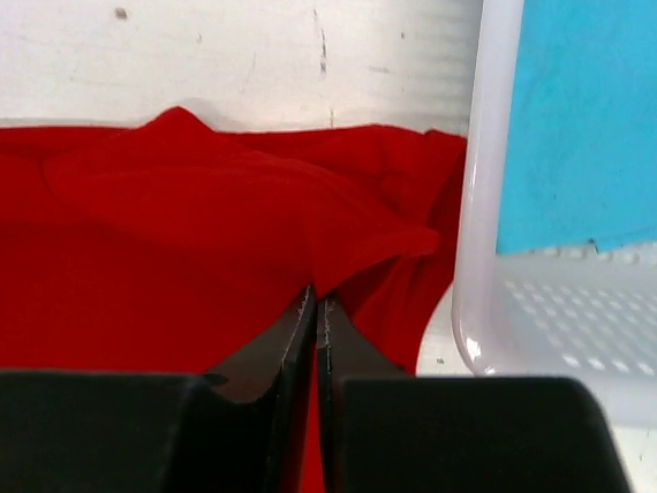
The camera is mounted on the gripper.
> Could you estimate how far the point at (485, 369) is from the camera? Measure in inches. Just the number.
6.5
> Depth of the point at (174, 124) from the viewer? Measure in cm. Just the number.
24.0
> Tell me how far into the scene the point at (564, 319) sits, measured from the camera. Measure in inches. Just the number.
8.3
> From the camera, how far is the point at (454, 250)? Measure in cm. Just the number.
24.0
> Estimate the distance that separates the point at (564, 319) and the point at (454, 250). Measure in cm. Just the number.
6.2
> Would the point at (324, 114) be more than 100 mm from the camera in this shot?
yep
